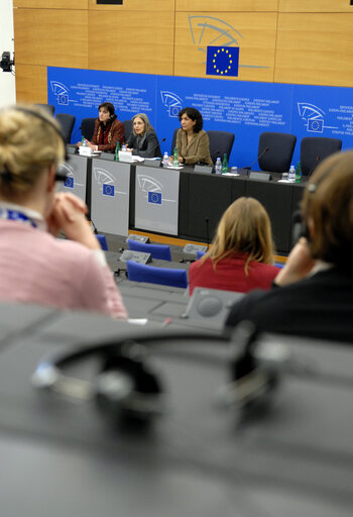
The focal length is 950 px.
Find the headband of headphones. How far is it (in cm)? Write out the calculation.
Position in the image: (45, 119)
Opposite edges: (24, 106), (66, 179)
Size in the image = √((66 - 24)² + (179 - 106)²) = 84 px
Real size ≈ 16.0 cm
Distance = focal length × real size / size in the image = 950 × 16.0 / 84 = 181.0 cm
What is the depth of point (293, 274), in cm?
203.4
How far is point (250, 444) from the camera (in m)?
1.529
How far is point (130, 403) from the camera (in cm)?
153.0
